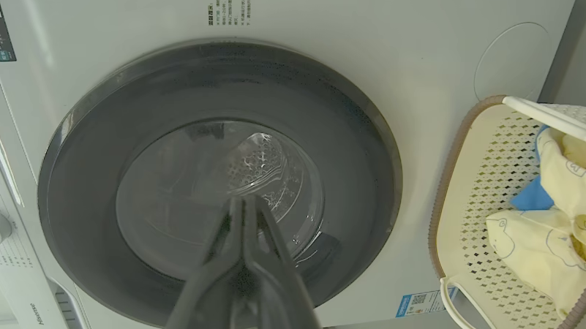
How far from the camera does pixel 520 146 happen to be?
1.734 ft

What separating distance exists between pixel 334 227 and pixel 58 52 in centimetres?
41.6

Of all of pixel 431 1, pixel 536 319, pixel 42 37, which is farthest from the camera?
pixel 536 319

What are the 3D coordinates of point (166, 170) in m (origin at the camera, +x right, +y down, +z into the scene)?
(-0.178, 0.009, 0.492)

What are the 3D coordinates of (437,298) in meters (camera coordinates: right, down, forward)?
(0.266, 0.251, 0.713)

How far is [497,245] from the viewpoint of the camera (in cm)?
55.5

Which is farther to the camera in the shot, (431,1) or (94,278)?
(94,278)

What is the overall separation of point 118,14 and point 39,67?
10.8 cm

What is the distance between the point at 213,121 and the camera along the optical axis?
43.2cm

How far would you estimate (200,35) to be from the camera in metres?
0.379

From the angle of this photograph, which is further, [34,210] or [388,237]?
[388,237]

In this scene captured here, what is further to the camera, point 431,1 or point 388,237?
point 388,237

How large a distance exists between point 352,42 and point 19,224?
19.43 inches

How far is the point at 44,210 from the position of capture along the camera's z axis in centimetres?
41.5

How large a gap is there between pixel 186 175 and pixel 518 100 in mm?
416

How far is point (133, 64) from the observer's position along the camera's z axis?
36.6cm

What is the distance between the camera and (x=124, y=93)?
36.6cm

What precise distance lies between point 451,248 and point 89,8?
1.916ft

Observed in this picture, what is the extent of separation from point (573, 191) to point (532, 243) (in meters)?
0.131

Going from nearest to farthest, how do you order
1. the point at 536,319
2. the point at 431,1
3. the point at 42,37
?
the point at 42,37
the point at 431,1
the point at 536,319

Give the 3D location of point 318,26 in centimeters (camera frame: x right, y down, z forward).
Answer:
(2.7, -15.2, 40.5)

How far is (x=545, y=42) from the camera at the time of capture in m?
0.480

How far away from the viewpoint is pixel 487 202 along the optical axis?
1.877 feet
